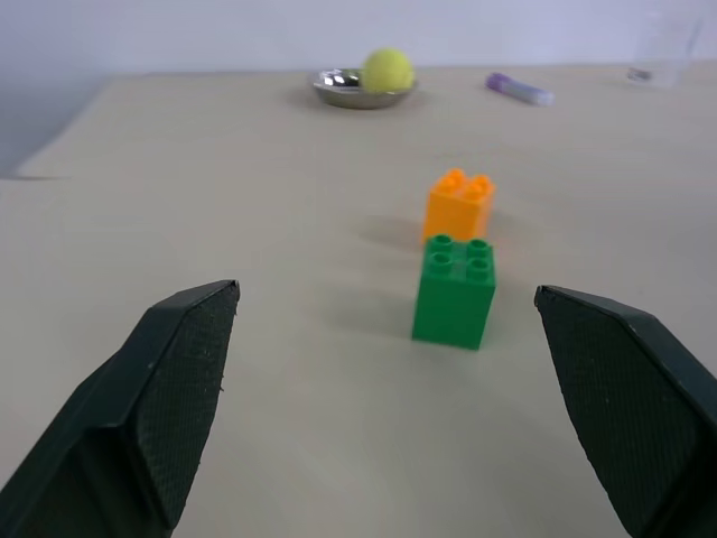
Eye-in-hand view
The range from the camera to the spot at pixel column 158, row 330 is 7.0 cm.
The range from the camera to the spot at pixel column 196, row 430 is 7.6 cm.
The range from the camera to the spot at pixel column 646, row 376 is 6.7 cm.
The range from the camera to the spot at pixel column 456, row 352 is 20.0 cm.
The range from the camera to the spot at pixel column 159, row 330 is 7.0 cm.
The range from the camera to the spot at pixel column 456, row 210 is 25.4 cm.
